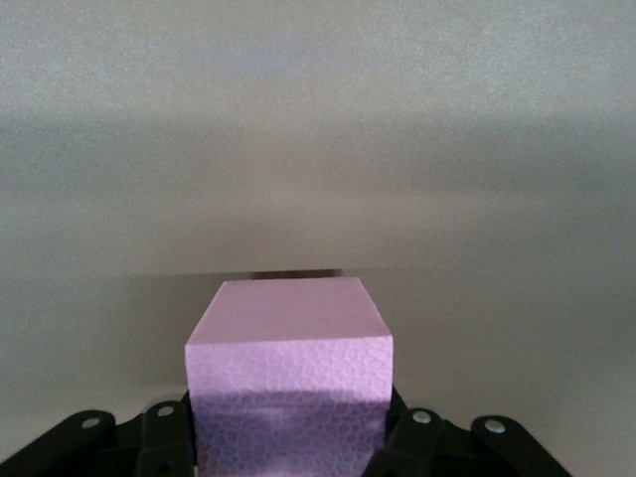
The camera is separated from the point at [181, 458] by 0.086 m.
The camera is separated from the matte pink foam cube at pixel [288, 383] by 0.109 m.
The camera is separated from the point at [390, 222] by 0.174 m.
